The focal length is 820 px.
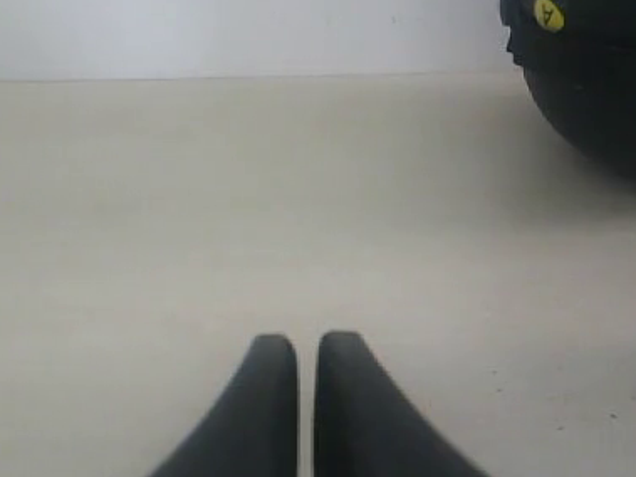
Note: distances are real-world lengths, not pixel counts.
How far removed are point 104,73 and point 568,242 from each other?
0.388 meters

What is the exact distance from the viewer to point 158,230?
18.28 inches

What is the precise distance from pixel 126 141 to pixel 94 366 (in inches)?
8.87

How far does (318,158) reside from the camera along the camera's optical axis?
533 mm

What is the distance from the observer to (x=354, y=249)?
44.3cm

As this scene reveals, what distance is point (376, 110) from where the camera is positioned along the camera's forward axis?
0.599m

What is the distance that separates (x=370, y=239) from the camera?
0.450 m

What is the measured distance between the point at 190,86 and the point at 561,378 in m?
0.393

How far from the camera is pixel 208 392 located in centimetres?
35.7

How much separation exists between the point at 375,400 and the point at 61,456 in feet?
0.878

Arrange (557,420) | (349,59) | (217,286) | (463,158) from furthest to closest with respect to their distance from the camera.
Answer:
1. (349,59)
2. (463,158)
3. (217,286)
4. (557,420)

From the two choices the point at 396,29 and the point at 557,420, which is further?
the point at 396,29

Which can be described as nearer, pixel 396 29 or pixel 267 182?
pixel 267 182

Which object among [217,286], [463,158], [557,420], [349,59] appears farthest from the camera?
[349,59]

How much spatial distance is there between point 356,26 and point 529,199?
0.234 m

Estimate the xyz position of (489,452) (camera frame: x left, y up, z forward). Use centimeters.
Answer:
(-6.5, -8.1, 32.1)

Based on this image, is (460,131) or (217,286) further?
(460,131)

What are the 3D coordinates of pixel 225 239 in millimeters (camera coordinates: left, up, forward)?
(51, 0, 456)

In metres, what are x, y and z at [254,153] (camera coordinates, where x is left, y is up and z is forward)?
(0.042, 0.056, 0.542)

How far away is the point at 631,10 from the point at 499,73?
0.980ft

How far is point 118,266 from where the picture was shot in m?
0.437

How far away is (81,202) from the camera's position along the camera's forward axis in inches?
19.35

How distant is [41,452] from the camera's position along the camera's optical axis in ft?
1.089
